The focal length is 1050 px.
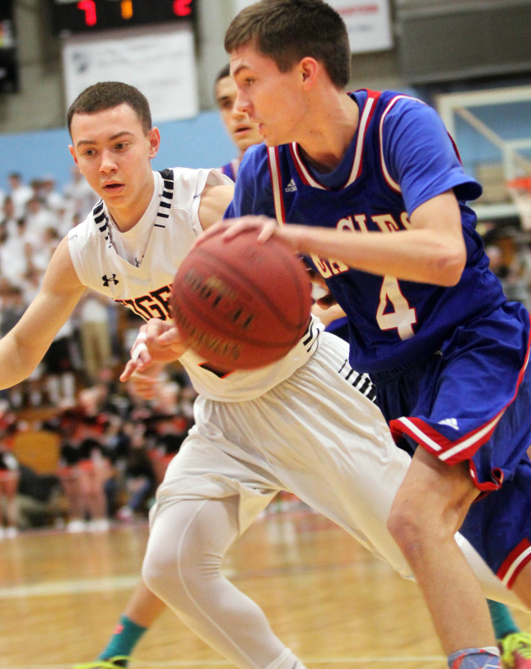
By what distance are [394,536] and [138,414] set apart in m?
11.6

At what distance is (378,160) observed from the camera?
9.05 feet

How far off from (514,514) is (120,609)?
13.5 feet

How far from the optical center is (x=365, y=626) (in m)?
5.21

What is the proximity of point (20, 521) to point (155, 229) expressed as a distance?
452 inches

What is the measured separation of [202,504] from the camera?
3376mm

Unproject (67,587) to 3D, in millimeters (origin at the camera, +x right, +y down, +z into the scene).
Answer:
(-1445, 1846, 7621)

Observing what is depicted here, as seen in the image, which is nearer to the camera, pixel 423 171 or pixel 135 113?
pixel 423 171

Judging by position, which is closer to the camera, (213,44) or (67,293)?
(67,293)

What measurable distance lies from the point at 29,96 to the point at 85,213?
10.0 ft

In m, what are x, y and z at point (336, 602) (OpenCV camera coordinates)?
(0.41, 1.56, 6.05)

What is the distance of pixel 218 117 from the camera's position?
17.0 m

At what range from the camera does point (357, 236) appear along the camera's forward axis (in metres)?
2.40

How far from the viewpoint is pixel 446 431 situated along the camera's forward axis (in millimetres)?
2506

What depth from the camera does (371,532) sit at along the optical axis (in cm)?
328

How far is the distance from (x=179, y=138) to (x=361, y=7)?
3535 millimetres

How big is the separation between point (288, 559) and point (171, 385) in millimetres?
4843

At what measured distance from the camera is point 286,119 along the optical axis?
9.00ft

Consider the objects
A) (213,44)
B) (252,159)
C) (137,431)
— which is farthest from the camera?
(213,44)

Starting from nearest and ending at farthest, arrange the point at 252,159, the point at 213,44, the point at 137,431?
1. the point at 252,159
2. the point at 137,431
3. the point at 213,44

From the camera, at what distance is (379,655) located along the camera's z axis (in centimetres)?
450

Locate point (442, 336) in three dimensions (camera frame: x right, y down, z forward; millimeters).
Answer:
(469, 4, 2768)

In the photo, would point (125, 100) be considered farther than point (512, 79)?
No
